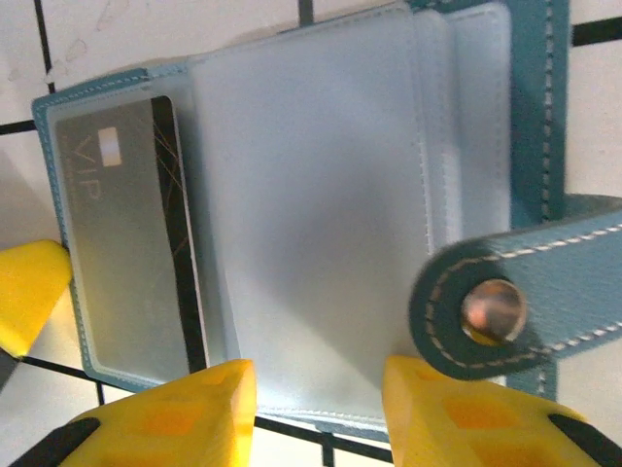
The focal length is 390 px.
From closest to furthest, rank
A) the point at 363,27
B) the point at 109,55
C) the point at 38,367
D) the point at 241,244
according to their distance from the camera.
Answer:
1. the point at 363,27
2. the point at 241,244
3. the point at 109,55
4. the point at 38,367

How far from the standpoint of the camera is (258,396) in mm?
106

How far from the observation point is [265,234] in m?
0.095

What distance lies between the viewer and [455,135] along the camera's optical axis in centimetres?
7.7

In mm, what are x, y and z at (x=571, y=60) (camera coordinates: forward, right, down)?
(72, 49, -33)

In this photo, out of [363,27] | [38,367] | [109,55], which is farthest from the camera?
[38,367]

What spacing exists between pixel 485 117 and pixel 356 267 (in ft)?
0.134

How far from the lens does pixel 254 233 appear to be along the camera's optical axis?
0.316ft

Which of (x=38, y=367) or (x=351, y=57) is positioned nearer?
(x=351, y=57)

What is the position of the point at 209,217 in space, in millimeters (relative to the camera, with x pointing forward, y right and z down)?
(105, -28, -6)

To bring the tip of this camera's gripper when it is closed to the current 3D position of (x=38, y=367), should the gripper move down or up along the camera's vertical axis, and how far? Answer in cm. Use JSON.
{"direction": "down", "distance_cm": 2.4}

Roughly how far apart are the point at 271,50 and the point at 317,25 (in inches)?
0.45

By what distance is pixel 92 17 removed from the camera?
120 mm

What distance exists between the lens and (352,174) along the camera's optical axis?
83 mm

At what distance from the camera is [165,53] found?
0.364 feet

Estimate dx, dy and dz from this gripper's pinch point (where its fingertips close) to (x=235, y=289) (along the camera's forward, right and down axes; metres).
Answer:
(0.009, -0.022, -0.021)

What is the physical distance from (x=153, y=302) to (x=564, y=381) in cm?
10.9

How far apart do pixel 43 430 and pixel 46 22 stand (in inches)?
6.83

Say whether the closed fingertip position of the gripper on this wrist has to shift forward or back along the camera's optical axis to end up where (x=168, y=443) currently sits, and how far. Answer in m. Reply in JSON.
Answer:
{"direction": "back", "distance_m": 0.034}

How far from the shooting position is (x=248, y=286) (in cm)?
10.0

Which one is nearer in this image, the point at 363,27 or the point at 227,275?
the point at 363,27

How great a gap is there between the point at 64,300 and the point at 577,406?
0.173 m

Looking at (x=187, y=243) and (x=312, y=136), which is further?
(x=187, y=243)

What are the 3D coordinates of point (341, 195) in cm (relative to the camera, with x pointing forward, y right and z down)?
(8.5, 0.7, -0.9)

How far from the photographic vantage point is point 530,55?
0.072 meters

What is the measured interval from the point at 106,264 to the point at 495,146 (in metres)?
0.117

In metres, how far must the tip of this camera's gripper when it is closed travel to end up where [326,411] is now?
0.011
